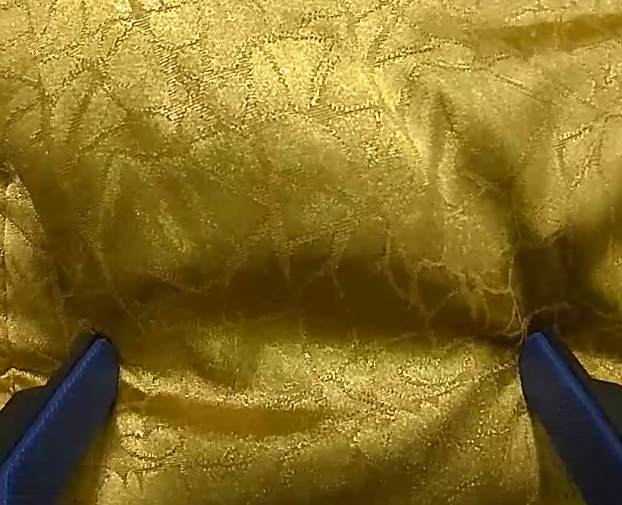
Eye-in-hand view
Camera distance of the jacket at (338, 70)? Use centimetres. 9.6 centimeters
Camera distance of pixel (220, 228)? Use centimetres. 9.4 centimeters
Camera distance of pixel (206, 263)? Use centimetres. 9.5 centimeters
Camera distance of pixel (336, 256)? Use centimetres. 9.5 centimeters
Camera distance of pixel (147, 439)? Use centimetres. 9.6 centimeters
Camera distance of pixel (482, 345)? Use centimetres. 10.1 centimeters
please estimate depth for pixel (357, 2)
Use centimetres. 10.2 centimeters
